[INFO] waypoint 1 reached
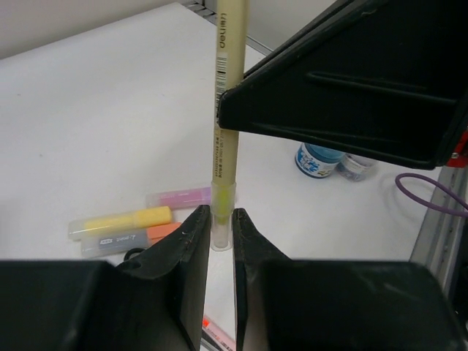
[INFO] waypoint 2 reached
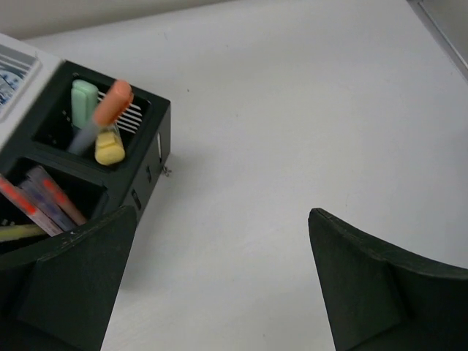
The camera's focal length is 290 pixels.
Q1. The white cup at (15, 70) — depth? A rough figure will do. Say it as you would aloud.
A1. Two hundred eighty-two millimetres.

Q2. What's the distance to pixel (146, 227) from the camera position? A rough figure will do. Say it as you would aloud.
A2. Three hundred sixty-four millimetres.

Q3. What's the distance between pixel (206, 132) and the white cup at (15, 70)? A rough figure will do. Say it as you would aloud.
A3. Two hundred thirty-one millimetres.

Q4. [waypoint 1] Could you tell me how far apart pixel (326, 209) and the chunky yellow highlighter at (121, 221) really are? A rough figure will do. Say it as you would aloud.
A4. Two hundred eighty-eight millimetres.

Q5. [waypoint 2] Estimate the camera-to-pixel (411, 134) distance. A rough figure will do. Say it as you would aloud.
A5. Four hundred ninety-four millimetres.

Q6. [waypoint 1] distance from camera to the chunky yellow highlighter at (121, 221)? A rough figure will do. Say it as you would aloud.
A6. Three hundred thirty-nine millimetres.

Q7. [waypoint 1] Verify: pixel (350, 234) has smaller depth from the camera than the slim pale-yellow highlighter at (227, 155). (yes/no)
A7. No.

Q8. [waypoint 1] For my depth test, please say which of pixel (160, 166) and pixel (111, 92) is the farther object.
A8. Pixel (111, 92).

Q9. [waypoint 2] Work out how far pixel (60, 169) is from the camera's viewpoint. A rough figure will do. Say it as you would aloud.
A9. Two hundred forty millimetres.

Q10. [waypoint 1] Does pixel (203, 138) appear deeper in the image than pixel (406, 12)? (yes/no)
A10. Yes.

